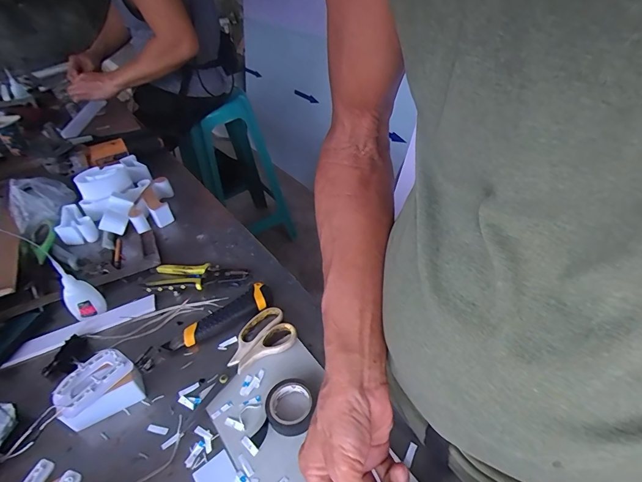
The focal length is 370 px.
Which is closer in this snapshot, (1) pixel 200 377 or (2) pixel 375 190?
(2) pixel 375 190

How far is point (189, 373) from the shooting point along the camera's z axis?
48.9 cm

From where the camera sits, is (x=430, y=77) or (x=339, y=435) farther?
(x=339, y=435)

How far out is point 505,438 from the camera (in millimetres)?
237

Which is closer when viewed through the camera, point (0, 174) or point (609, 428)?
point (609, 428)

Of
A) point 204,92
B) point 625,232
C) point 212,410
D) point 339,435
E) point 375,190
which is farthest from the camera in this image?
point 204,92

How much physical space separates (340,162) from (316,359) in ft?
0.83

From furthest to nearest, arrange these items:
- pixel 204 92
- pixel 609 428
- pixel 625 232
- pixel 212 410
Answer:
pixel 204 92 → pixel 212 410 → pixel 609 428 → pixel 625 232

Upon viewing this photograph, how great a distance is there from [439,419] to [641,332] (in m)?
0.15

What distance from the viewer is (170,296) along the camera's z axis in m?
0.59

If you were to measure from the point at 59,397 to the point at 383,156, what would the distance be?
0.46 m

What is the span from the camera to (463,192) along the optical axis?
262 mm

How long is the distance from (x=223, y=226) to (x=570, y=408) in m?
0.62

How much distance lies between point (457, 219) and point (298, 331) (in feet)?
1.04

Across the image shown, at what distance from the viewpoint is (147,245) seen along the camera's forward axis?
0.69m

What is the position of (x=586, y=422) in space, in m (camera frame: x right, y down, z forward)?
(0.148, 0.101, 0.208)

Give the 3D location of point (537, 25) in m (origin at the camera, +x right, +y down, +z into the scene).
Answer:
(0.090, -0.089, 0.155)

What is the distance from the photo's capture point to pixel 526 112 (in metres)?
0.17

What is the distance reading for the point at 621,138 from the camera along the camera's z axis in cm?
15.2

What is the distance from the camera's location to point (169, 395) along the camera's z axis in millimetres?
469

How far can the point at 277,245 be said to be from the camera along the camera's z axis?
1716mm

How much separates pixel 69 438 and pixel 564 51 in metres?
0.58

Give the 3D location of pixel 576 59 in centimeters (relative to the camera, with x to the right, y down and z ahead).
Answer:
(10.3, -7.3, 15.1)
